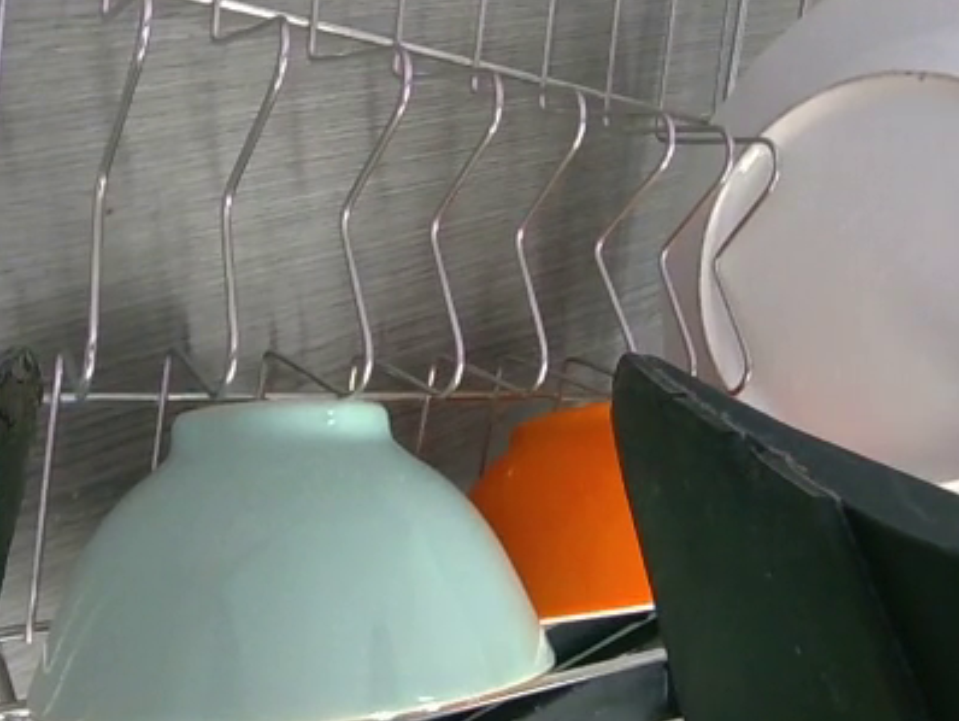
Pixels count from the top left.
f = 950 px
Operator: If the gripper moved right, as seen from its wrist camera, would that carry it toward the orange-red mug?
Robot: yes
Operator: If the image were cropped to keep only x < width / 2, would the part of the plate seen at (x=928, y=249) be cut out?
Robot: yes
